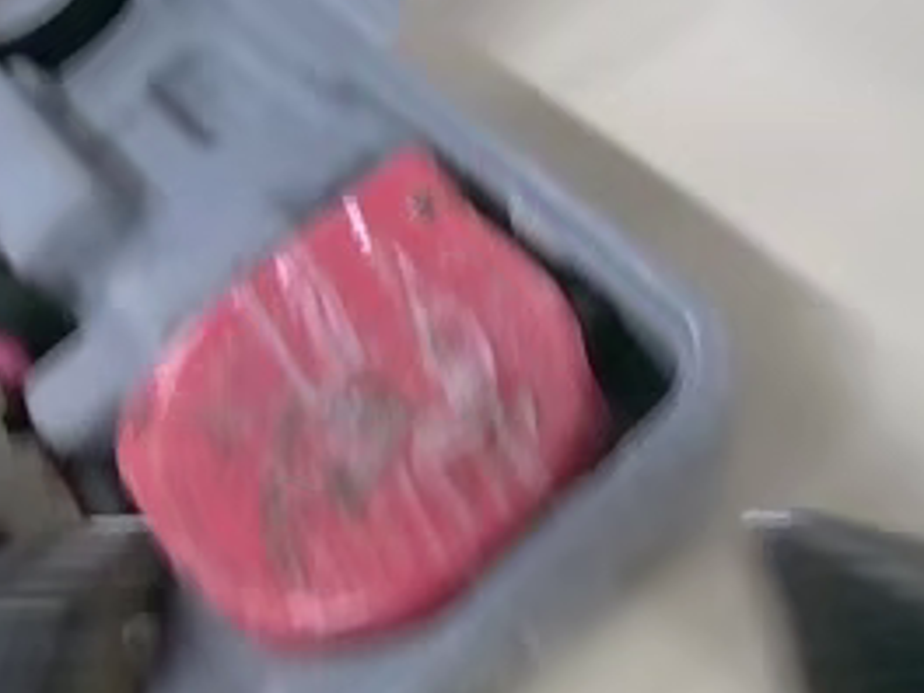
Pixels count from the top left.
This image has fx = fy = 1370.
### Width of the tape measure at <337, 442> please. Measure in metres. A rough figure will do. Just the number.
0.06

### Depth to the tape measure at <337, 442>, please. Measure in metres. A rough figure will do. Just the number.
0.16

